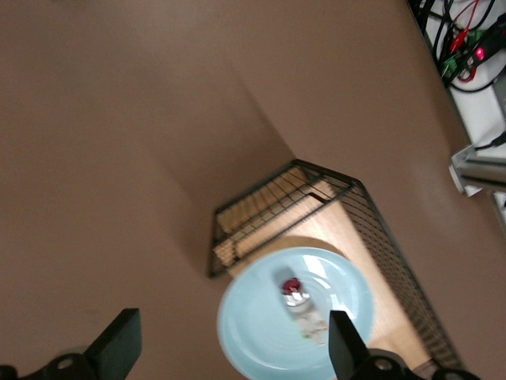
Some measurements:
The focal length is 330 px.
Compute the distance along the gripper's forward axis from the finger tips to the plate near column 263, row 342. 0.226 m forward.
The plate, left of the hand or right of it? Right.
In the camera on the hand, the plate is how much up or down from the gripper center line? You need 0.127 m down.
